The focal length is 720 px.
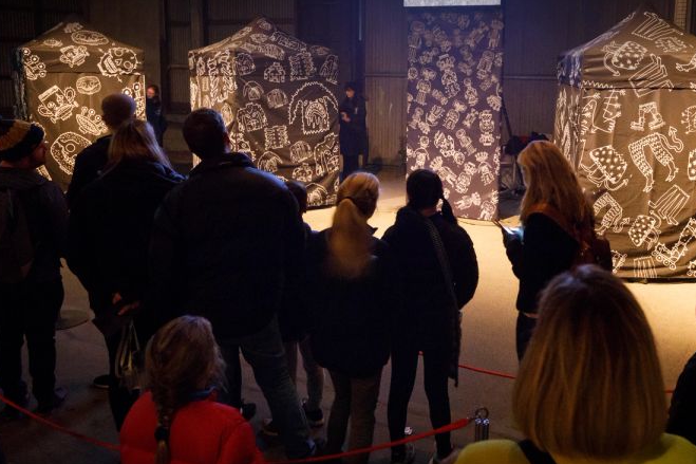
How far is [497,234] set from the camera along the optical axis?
8962mm

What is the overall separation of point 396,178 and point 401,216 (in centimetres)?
980

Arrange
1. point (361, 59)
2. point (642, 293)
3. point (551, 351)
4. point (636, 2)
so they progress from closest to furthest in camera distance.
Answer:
point (551, 351) → point (642, 293) → point (636, 2) → point (361, 59)

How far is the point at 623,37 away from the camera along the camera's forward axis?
669 centimetres

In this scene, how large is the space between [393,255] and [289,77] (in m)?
6.85

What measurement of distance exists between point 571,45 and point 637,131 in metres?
6.09

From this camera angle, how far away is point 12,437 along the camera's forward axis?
4.14 metres

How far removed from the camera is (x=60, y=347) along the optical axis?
547 centimetres

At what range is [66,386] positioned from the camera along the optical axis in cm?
476

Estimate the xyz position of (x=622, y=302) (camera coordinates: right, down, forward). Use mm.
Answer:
(535, 138, 1373)

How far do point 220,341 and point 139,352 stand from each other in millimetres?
446

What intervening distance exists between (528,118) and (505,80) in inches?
32.3

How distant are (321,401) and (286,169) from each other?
581 cm

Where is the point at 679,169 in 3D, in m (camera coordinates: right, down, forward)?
(3.13, -0.58, 6.53)

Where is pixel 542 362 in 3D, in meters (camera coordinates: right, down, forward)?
(0.37, 0.24, 1.34)

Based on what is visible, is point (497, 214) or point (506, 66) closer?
point (497, 214)

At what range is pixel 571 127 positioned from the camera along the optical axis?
706 centimetres

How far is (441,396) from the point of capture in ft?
11.5

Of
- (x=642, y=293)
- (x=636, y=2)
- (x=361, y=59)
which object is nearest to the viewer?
(x=642, y=293)

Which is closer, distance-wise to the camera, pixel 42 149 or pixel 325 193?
pixel 42 149

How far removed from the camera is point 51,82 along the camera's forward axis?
9.49m

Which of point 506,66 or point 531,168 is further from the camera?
point 506,66

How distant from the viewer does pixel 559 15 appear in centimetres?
1208
